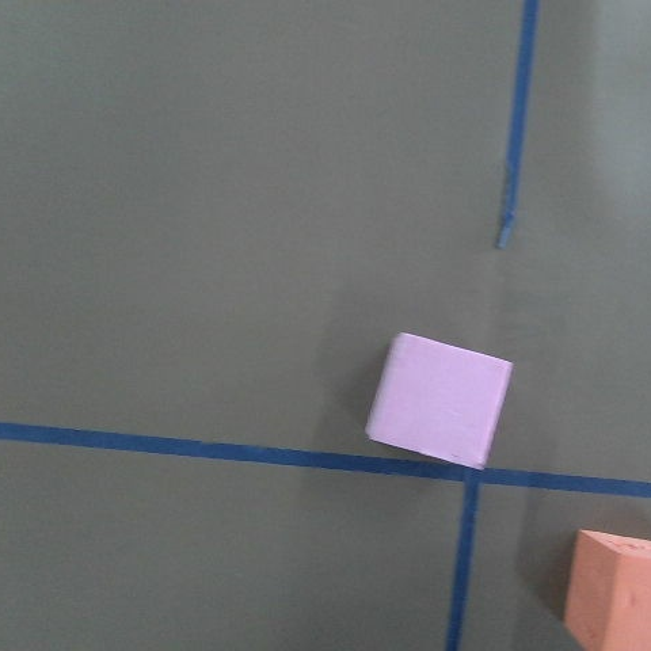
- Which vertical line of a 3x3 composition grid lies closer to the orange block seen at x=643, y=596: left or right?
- right
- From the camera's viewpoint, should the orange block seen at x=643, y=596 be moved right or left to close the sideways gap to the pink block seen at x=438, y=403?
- left
